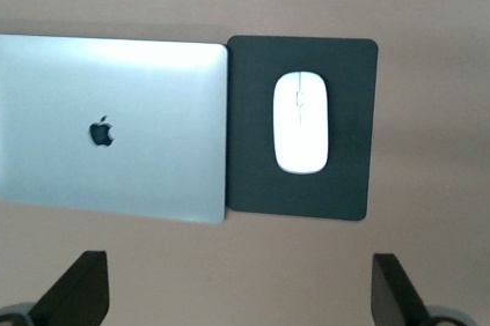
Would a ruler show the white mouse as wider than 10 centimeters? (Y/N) N
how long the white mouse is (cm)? 11.3 centimeters
